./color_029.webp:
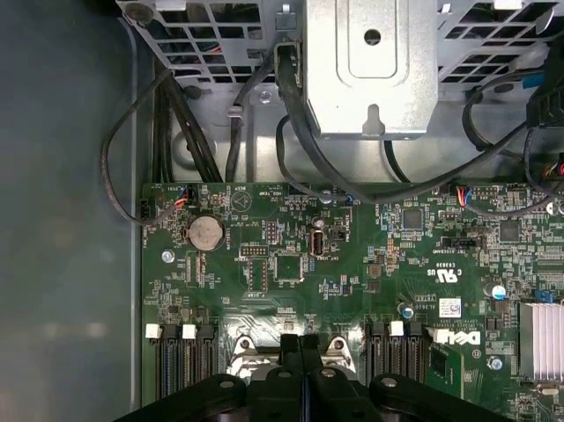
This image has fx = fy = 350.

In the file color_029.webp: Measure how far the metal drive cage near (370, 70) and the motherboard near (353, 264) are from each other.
0.12 meters
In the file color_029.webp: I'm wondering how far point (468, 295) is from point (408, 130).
0.13 meters
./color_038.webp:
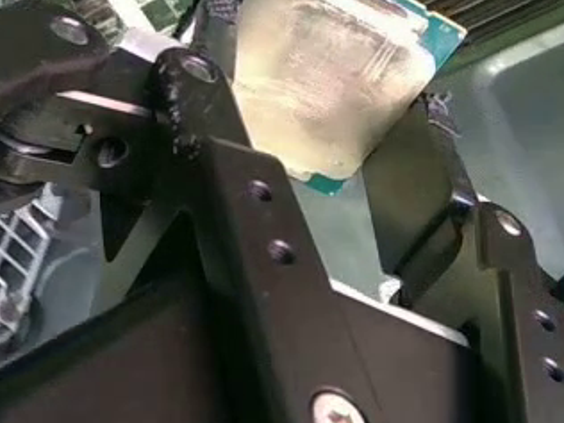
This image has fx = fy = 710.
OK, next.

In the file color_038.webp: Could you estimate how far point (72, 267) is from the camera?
0.38 meters
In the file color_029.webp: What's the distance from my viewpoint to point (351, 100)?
0.13 meters
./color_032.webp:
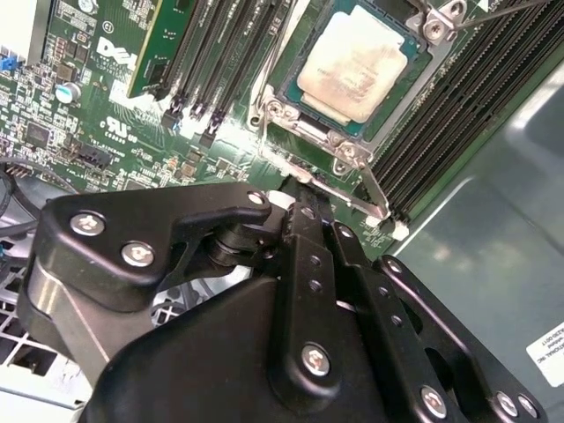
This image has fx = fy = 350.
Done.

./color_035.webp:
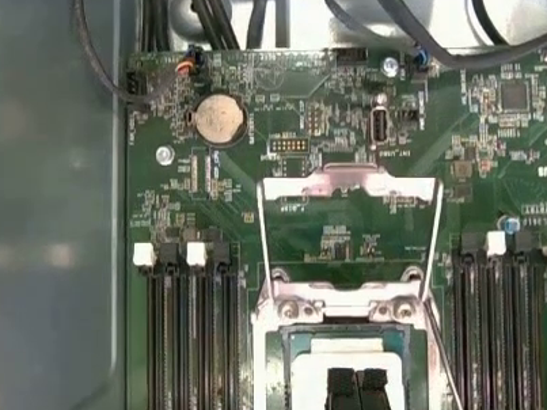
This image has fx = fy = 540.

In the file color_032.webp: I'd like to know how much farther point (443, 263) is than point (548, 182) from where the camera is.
0.03 meters
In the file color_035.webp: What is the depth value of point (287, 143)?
0.22 meters
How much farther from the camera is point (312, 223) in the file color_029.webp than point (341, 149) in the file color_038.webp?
0.05 meters
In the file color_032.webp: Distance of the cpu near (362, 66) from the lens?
0.17 meters
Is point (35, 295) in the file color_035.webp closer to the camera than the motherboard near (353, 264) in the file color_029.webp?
yep
